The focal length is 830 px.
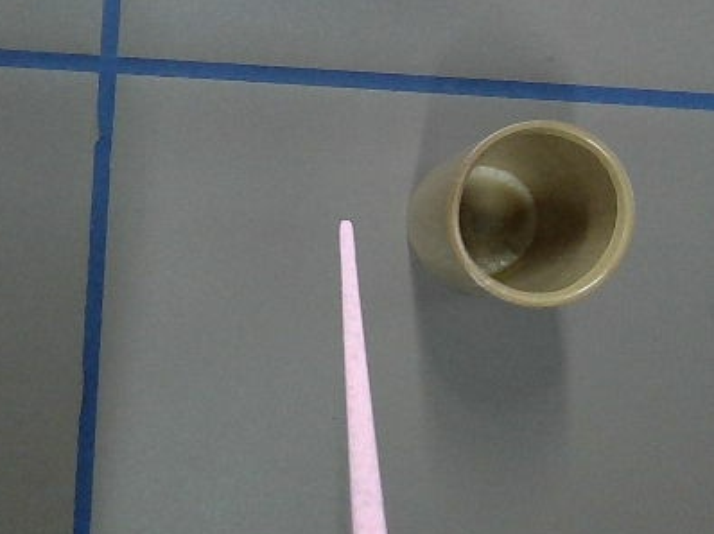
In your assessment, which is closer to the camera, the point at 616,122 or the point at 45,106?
the point at 45,106

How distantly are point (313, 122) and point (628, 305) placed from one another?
21.8cm

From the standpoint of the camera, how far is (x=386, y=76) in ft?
1.607

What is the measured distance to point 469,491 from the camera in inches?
19.70

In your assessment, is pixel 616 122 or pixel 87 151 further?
pixel 616 122

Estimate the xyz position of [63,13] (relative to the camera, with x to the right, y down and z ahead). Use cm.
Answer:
(-17.1, -14.8, 47.0)

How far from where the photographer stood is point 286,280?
487mm

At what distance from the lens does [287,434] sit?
0.489 meters

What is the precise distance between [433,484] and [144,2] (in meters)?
0.331

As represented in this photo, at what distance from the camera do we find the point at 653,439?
511 millimetres

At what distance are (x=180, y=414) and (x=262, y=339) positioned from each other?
0.065 meters

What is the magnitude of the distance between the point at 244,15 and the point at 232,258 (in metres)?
0.144

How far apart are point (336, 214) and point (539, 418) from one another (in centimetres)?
17.1

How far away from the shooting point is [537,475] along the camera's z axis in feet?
1.655

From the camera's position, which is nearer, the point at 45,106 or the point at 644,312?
the point at 45,106

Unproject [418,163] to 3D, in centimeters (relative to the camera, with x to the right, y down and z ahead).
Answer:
(3.6, -6.1, 49.3)

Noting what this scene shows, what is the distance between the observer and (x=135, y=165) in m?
0.477

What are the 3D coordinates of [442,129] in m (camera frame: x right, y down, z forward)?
(0.050, -0.082, 0.494)

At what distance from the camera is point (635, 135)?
1.658ft

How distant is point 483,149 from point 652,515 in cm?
25.3

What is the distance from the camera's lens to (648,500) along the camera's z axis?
511 millimetres
